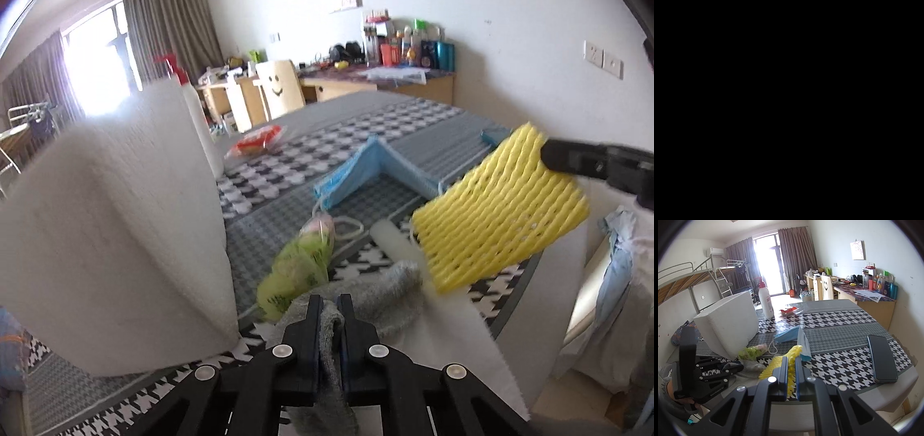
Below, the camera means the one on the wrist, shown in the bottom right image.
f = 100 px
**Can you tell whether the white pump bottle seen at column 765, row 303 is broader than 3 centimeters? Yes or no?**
yes

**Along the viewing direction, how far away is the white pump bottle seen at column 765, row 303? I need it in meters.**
~0.416 meters

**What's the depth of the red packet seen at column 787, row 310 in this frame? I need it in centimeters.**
~44.9 centimeters

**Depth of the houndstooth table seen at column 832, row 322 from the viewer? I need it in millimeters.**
~358 millimeters

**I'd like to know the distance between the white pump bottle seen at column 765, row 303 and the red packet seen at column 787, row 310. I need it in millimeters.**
~104 millimeters

